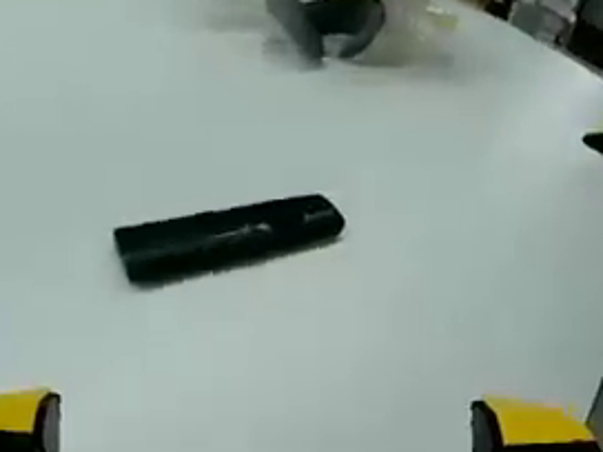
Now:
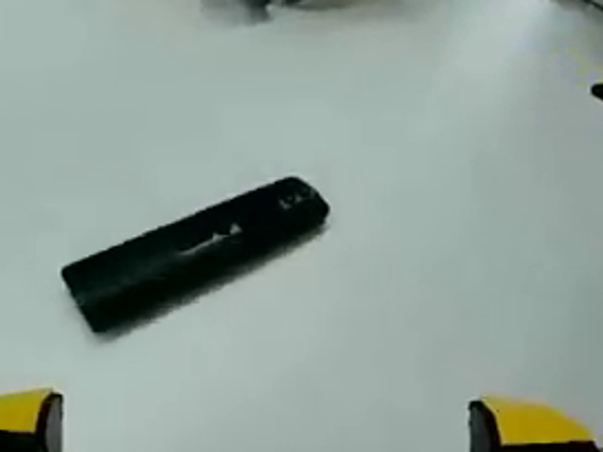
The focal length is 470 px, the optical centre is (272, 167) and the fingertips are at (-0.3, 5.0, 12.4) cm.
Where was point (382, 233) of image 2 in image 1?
[394, 252]
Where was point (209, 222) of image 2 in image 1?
[241, 216]
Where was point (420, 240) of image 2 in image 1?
[424, 263]
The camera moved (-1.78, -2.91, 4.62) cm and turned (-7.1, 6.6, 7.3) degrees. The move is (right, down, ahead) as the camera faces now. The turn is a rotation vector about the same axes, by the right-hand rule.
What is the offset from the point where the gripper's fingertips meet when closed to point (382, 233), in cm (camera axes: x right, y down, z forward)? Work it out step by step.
Same point in image 1: (394, 252)
Lens distortion: small
Without the rotation = (394, 252) rotated by (7.1, -6.6, -7.3) degrees = (342, 180)
Shift in y = 180 - 233 = -53 px
Pixels from centre = 180 - 167 = 13 px
Depth = (focal length * move down - pixels from centre * move ahead) / shift = (470 * (-2.91) - 13 * 4.62) / (-53) = (-1367.7 - 60.06) / (-53) = -1427.76 / (-53) = 26.9 cm
Right of the camera ~ 6.5 cm
Down from the camera ~ 3.9 cm
From the fingertips = (right, down, depth) - fingertips = (6.5, 3.9, 26.9) - (-0.3, 5.0, 12.4) = (6.8, -1.1, 14.5) cm
Between the fingers? no
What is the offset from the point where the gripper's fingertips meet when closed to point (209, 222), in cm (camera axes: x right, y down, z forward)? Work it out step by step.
Same point in image 1: (241, 216)
Lens distortion: small
Without the rotation = (241, 216) rotated by (7.1, -6.6, -7.3) degrees = (189, 165)
Shift in y = 165 - 222 = -57 px
Pixels from centre = 165 - 167 = -2 px
Depth = (focal length * move down - pixels from centre * move ahead) / shift = (470 * (-2.91) - (-2) * 4.62) / (-57) = (-1367.7 - (-9.24)) / (-57) = -1358.46 / (-57) = 23.8 cm
Right of the camera = (x - centre x) * depth / focal length = (209 - 272) * 23.8 / 470 = -3.2 cm
Down from the camera = (y - centre y) * depth / focal length = (222 - 167) * 23.8 / 470 = 2.8 cm
From the fingertips = (right, down, depth) - fingertips = (-3.2, 2.8, 23.8) - (-0.3, 5.0, 12.4) = (-2.9, -2.2, 11.4) cm
Between the fingers? no
